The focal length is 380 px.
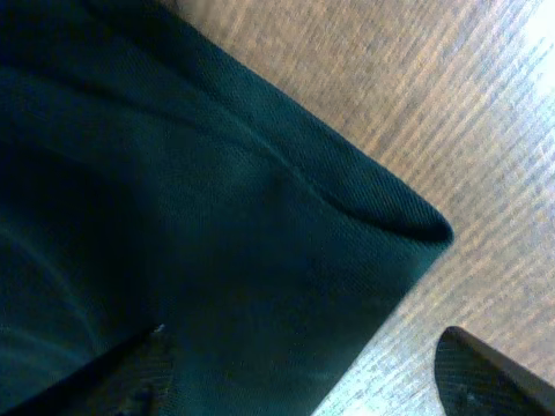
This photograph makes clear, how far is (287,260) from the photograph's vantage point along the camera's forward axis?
111 mm

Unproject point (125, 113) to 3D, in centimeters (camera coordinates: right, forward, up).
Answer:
(-4.0, 10.3, 2.5)

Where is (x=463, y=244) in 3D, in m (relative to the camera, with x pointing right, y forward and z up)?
(0.051, 0.099, -0.010)

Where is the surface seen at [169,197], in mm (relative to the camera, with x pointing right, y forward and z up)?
(-31, 111, 3)

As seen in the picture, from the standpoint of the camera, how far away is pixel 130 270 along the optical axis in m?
0.128

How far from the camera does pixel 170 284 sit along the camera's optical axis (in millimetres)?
127

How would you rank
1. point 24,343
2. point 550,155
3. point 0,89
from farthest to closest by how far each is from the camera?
point 24,343 > point 0,89 > point 550,155

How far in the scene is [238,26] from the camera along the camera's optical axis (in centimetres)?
9.0

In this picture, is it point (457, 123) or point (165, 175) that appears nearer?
point (457, 123)

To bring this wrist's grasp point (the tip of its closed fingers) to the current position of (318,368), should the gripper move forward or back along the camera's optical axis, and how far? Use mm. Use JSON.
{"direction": "forward", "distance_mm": 35}

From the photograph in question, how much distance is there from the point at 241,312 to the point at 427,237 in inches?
2.53

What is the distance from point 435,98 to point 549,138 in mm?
28

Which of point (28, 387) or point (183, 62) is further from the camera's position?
point (28, 387)

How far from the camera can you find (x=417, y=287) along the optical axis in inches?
4.23

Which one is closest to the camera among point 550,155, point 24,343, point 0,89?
point 550,155

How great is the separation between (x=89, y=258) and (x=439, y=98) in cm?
11.7

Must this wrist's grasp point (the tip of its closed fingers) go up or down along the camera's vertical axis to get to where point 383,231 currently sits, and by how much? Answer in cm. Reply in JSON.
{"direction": "up", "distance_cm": 2.8}

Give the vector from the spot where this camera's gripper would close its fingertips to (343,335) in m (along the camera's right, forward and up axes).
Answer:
(0.015, 0.026, -0.007)

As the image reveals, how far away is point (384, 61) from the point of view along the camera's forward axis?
85 mm

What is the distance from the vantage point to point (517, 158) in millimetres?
86

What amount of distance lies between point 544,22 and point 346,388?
0.122m

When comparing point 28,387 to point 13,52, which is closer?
point 13,52

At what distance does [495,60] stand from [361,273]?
0.208ft

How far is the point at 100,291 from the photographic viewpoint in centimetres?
13.4

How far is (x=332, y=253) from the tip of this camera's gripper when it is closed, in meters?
0.026

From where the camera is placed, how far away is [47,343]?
0.505ft

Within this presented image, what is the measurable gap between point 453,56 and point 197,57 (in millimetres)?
60
